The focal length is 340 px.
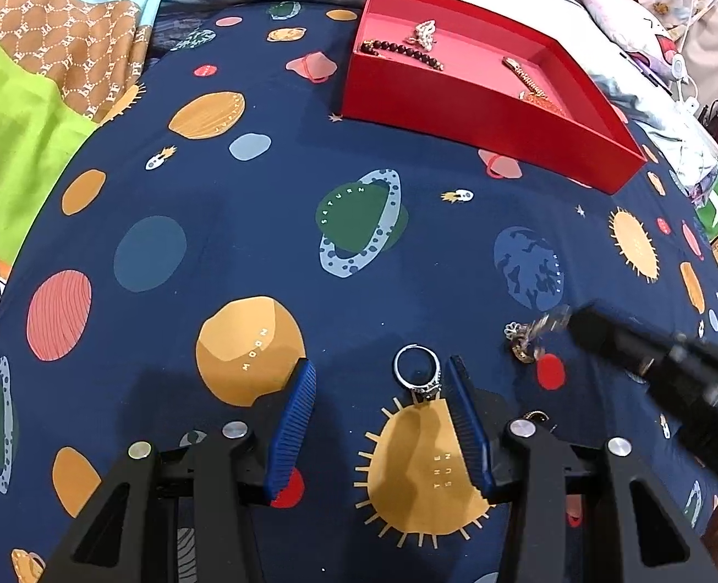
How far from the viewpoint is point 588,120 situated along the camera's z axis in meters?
0.249

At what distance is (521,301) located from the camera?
166 millimetres

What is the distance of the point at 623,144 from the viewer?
0.205 m

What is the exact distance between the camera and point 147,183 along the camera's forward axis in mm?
156

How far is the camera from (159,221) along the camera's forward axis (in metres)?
0.148

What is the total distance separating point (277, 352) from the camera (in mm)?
134

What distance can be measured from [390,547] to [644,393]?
0.184 meters

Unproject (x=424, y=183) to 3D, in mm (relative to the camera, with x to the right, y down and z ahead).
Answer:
(38, -63, 186)

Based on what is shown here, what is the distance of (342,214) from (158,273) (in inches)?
3.76

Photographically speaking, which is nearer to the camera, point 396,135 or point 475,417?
point 475,417

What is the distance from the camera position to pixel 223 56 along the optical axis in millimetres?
221

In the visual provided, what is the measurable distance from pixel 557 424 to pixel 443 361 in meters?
0.072

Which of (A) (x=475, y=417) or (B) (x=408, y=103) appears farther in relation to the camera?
(B) (x=408, y=103)

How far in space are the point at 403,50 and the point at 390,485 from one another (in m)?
0.329

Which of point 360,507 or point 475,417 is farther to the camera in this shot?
point 360,507

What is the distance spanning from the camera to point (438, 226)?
0.574ft

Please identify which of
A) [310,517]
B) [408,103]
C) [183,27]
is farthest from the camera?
[183,27]

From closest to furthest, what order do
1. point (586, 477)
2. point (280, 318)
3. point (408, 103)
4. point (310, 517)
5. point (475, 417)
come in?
point (586, 477) → point (475, 417) → point (310, 517) → point (280, 318) → point (408, 103)

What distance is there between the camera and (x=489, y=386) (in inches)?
5.65

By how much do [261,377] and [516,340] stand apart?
4.71 inches

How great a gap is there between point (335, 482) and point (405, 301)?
0.085m

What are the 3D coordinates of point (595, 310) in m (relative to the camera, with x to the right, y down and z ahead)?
(0.089, 0.008, 0.105)

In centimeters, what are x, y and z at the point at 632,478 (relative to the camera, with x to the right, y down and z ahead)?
(6.0, 4.3, 4.8)
